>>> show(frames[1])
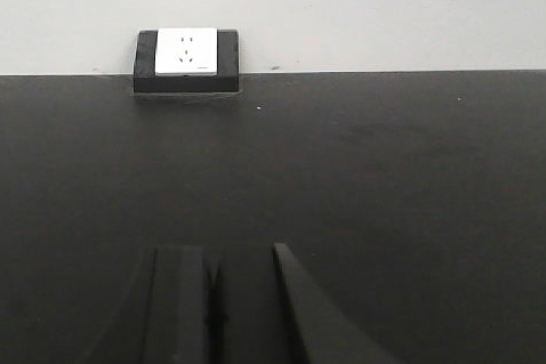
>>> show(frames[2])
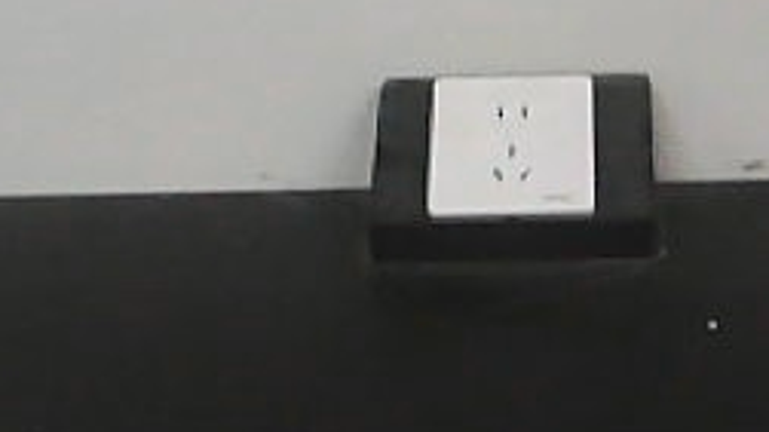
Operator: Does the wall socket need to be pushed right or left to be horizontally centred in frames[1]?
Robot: right
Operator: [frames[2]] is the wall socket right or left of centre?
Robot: right
